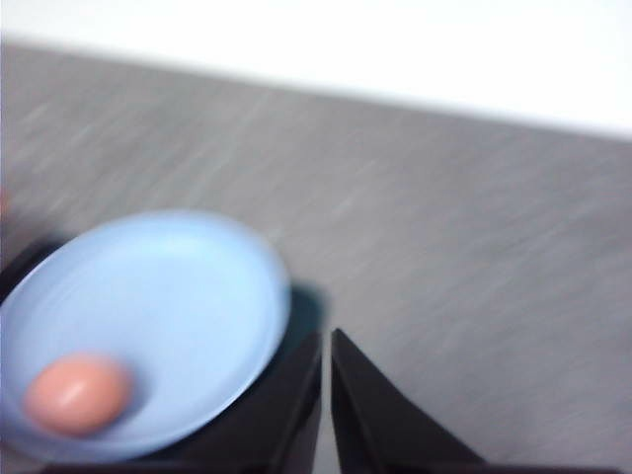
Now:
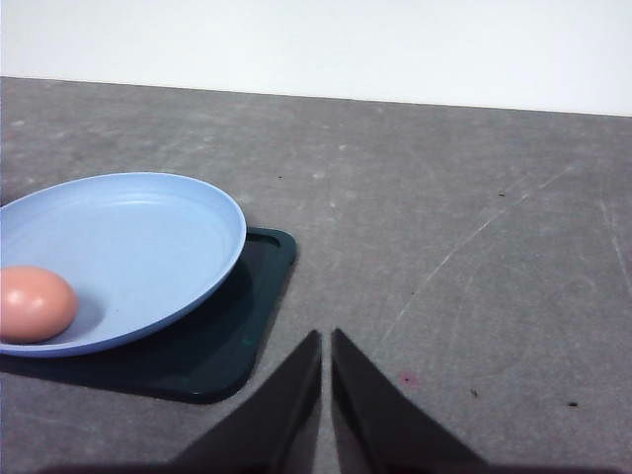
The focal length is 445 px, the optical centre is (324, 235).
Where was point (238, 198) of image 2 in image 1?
[270, 235]
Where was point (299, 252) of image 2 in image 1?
[333, 308]
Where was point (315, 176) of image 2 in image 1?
[343, 205]
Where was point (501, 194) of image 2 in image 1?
[524, 238]
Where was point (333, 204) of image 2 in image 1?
[362, 246]
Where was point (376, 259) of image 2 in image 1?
[407, 319]
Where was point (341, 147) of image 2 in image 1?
[365, 166]
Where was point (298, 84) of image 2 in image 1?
[319, 77]
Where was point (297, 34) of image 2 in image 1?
[323, 26]
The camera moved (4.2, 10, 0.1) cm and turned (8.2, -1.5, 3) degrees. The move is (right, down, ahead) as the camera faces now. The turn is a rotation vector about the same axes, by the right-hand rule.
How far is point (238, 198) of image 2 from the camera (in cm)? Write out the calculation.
Match in image 1: (270, 235)
Lens distortion: small
With the camera's turn undone = (270, 235) rotated by (-8.2, 1.5, -3) degrees = (283, 302)
Parallax in y = 302 - 198 = 104 px
Pixels from centre = 302 - 235 = 67 px
Depth = (focal length × move down - pixels from centre × move ahead) / parallax = (445 × 10 - 67 × 0.1) / 104 = (4450 - 6.7) / 104 = 4443.3 / 104 = 42.7 cm
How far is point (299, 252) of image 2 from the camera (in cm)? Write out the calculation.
Match in image 1: (333, 308)
Lens distortion: small
With the camera's turn undone = (333, 308) rotated by (-8.2, 1.5, -3) degrees = (351, 375)
Parallax in y = 375 - 252 = 123 px
Pixels from centre = 375 - 235 = 140 px
Depth = (focal length × move down - pixels from centre × move ahead) / parallax = (445 × 10 - 140 × 0.1) / 123 = (4450 - 14) / 123 = 4436 / 123 = 36.1 cm
